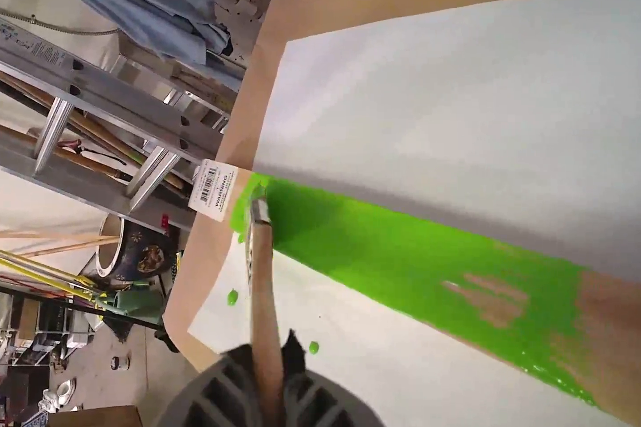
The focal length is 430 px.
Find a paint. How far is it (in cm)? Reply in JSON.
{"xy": [504, 298], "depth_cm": 13.9}
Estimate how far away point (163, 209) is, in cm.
151.0
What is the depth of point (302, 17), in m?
0.290
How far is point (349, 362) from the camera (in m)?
0.205
